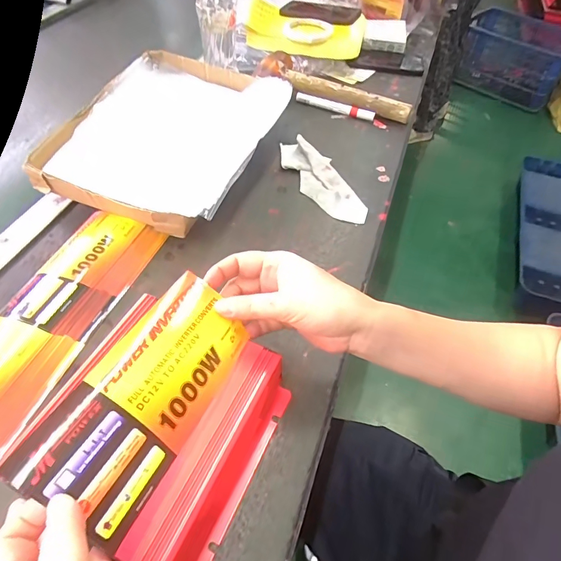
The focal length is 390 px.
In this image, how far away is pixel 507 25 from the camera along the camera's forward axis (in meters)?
1.97

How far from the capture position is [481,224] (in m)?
1.59

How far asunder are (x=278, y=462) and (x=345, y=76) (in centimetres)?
69.1

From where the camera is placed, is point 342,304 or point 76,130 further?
point 76,130

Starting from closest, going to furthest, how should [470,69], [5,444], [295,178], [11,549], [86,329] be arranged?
[11,549] → [5,444] → [86,329] → [295,178] → [470,69]

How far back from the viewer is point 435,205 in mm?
1581

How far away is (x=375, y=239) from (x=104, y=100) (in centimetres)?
42.9

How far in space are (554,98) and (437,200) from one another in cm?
97.7

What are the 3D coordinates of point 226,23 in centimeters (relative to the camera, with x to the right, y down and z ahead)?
(-8.2, -38.9, 58.5)

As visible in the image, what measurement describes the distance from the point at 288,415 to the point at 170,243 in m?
0.25

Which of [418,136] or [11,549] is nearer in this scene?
[11,549]

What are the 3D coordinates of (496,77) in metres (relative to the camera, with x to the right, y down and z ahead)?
(1.125, -1.054, 2.008)

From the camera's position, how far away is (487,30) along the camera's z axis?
194.4 centimetres

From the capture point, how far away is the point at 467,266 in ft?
4.44

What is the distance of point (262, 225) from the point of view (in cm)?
50.7

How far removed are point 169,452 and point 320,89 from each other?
60.6cm

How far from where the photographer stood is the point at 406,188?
62.41 inches

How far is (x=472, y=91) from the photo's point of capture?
6.594 feet

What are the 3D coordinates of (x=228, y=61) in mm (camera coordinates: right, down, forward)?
(-91, -381, 671)

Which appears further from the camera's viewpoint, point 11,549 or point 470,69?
point 470,69

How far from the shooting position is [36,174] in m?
0.46

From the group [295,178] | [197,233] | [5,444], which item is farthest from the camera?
[295,178]

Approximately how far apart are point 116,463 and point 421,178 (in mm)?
1641
